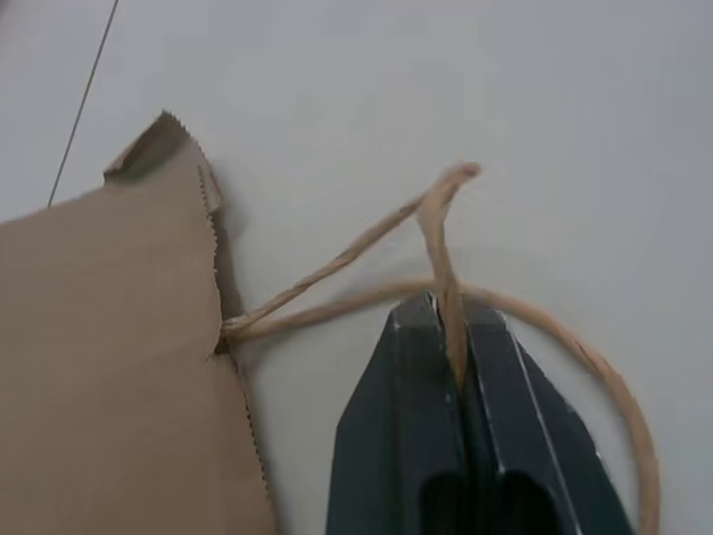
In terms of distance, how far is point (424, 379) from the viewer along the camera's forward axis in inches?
2.64

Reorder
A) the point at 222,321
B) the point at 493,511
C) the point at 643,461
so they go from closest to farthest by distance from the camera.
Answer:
the point at 493,511 → the point at 643,461 → the point at 222,321

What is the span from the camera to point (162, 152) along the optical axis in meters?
0.162

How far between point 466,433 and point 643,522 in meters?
0.045

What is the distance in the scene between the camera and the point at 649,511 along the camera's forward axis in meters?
0.083

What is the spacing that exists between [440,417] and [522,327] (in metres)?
0.049

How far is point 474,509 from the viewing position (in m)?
0.061

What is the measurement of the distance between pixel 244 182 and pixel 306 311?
2.14 inches

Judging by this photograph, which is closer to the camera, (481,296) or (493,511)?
(493,511)

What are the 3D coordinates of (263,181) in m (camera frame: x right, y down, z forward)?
(-0.027, -0.025, 0.154)

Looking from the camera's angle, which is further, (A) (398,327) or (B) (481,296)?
(B) (481,296)

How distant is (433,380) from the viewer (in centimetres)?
6.7

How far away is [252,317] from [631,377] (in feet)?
0.267

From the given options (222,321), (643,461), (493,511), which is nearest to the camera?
(493,511)

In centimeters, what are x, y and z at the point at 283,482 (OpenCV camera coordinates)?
(-1.5, 4.4, 10.7)

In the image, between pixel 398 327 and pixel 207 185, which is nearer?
pixel 398 327

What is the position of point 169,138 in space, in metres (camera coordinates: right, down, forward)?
(-0.058, -0.040, 0.164)

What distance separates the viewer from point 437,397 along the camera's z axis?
0.211 feet

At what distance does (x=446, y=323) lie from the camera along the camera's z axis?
0.243 ft

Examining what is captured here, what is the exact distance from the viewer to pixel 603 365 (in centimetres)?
9.4

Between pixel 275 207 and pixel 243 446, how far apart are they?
0.064 m

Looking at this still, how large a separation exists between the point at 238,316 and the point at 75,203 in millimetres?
80

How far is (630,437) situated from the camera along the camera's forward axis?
3.55 inches
